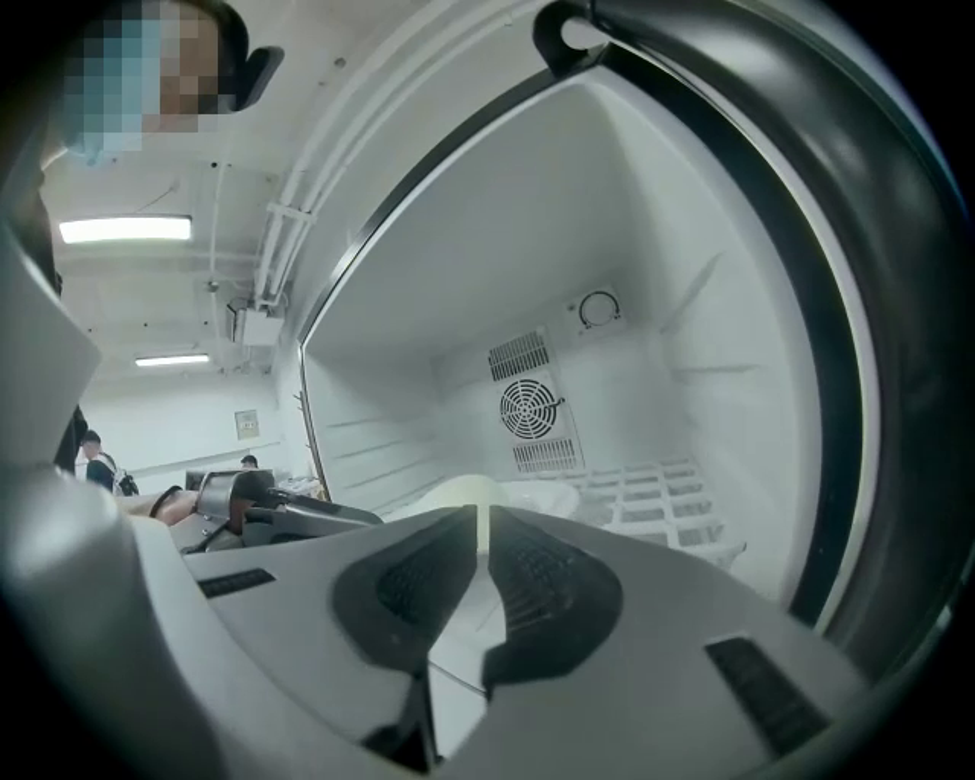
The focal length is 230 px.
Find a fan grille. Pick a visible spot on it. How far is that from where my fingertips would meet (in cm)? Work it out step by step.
Where the fingertips would meet: at (467, 499), depth ≈ 10.7 cm
Fan grille: at (530, 407), depth ≈ 29.1 cm
Forward = object depth - fingertip depth = 29.1 - 10.7 = 18.4 cm
Right of the fingertips ≈ 7.0 cm
Down from the fingertips ≈ -3.2 cm
Distance = sqrt(forward^2 + right^2 + down^2) = sqrt(18.4^2 + 7.0^2 + (-3.2)^2) = 19.9 cm
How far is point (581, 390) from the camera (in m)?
0.262
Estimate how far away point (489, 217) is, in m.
0.137
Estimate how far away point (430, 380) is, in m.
0.401
